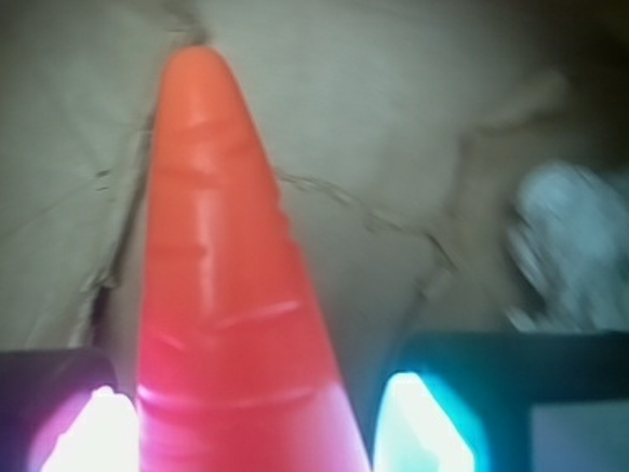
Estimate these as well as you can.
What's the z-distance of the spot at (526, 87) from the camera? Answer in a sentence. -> The spot at (526, 87) sits about 7.7 inches away.
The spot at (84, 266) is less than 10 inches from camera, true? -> Yes
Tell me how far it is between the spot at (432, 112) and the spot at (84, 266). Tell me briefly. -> Just about 5.1 inches.
